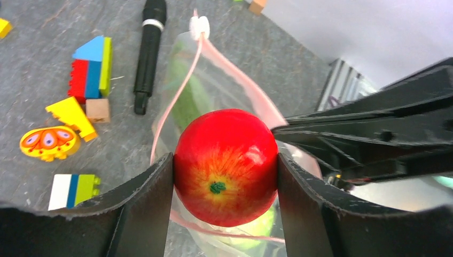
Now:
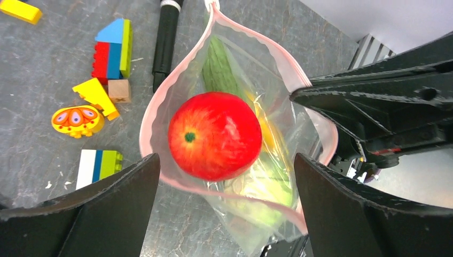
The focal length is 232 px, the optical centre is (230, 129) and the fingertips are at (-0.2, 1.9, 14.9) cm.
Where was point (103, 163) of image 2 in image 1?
[79, 188]
